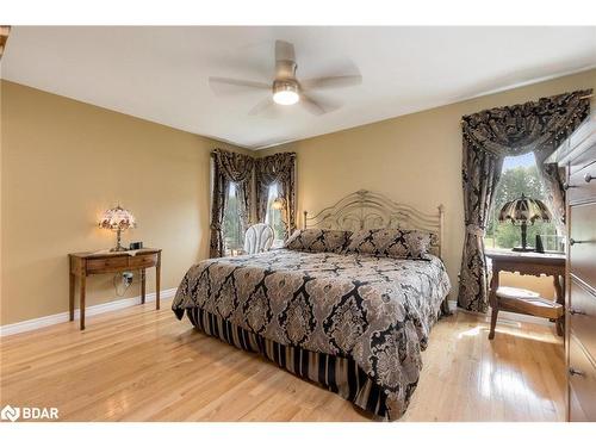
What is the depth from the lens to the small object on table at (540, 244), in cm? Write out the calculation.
Edge pixels: (538, 234), (539, 252)
Actual span across the view ≈ 18.6 cm
Apparent span = √((539 − 538)² + (252 − 234)²) = 18 px
Focal length ≈ 270 px
Depth = focal length × actual span ÷ apparent span = 270 × 18.6 ÷ 18 = 279.0 cm
